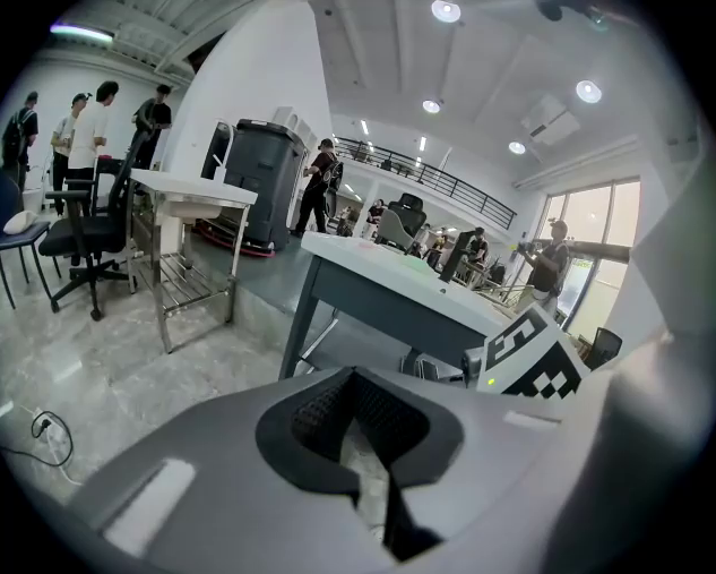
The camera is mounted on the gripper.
<question>From this vantage point, how far off is the spot at pixel (207,374) in meters? Round it.</question>
<answer>About 0.58 metres.</answer>
<question>Looking from the camera, how much further away is the spot at pixel (239,207) than the spot at pixel (423,306) in meters? Round it.</question>
<answer>About 0.38 metres.</answer>
<question>Distance from camera: which is greater, the spot at pixel (256,243) or the spot at pixel (388,180)?</question>
<answer>The spot at pixel (388,180).</answer>
<question>Which is closer to where the photo was taken from, the spot at pixel (305,242) or the spot at pixel (501,212)?</question>
<answer>The spot at pixel (305,242).</answer>
<question>I'm wondering how far the spot at pixel (305,242) is from the spot at pixel (501,212). I need it in meters. Round it.</question>
<answer>About 7.39 metres.</answer>
<question>I need the actual distance from the spot at pixel (256,243) to the spot at pixel (207,374), not the on-screen one. I need it in meters. Round it.</question>
<answer>About 0.95 metres.</answer>
